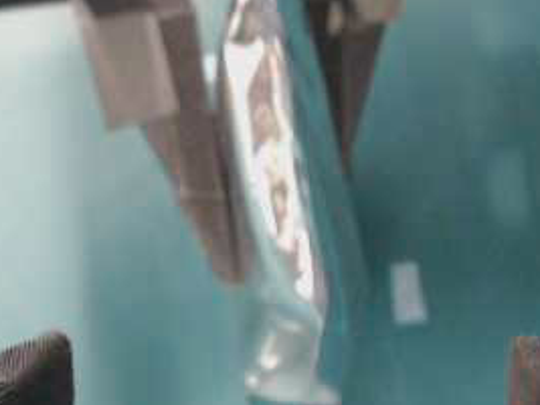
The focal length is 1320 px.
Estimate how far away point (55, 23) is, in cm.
41.9
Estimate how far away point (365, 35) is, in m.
0.32
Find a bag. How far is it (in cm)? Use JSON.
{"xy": [280, 223], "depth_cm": 26.4}
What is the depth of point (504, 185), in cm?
40.7
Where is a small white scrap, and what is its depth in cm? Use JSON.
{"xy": [409, 294], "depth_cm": 39.6}
